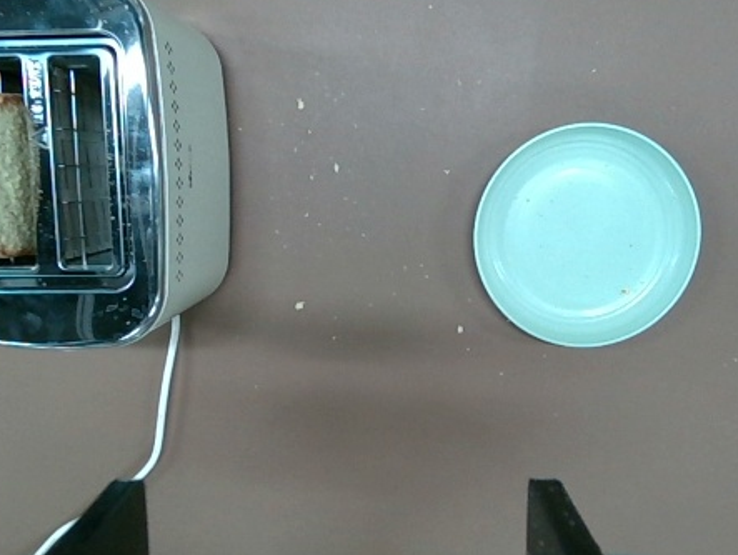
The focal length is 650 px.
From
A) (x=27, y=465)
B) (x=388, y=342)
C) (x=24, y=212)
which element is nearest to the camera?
(x=24, y=212)

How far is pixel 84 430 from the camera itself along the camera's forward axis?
63.9 centimetres

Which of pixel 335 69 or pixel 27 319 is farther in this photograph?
pixel 335 69

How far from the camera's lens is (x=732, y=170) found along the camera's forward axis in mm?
565

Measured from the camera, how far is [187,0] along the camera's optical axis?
1.859 feet

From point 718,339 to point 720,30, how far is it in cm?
27.6

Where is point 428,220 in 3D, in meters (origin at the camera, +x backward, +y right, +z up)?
(-0.587, 0.055, 0.052)

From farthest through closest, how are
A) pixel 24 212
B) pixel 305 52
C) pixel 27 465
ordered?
pixel 27 465, pixel 305 52, pixel 24 212

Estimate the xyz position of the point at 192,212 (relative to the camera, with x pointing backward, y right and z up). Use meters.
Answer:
(-0.476, -0.130, 0.048)

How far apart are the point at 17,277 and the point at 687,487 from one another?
1.970 ft

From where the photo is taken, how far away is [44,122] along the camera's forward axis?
0.412 metres

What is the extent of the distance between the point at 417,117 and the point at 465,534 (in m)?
0.400

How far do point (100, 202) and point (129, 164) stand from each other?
0.080 m

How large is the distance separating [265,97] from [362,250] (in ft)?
0.537

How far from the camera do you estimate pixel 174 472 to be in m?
0.640

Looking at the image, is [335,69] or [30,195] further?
[335,69]

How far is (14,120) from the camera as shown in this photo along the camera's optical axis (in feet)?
1.348

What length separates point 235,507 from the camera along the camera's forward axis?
2.110ft

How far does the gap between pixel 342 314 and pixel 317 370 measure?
2.35 inches

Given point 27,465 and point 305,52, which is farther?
point 27,465

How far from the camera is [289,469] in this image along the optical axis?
0.633m

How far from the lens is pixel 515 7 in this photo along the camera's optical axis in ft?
1.812

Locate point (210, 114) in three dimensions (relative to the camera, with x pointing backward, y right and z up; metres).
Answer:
(-0.521, -0.129, 0.133)
